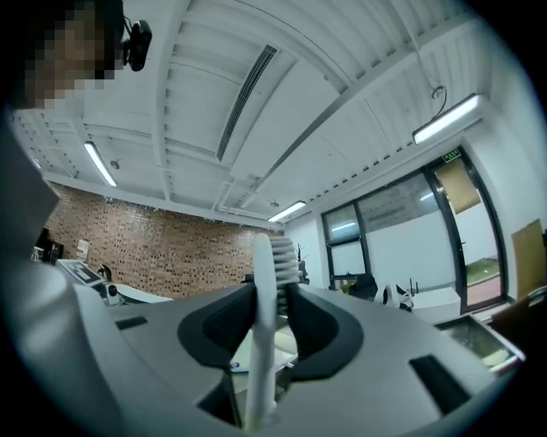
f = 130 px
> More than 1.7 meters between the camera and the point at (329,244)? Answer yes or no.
yes
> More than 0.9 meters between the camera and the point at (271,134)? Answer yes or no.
yes
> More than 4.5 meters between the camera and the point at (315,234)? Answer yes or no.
no
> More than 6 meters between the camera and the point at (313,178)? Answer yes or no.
no
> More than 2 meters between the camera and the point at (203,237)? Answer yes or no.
yes
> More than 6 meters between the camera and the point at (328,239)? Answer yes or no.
no
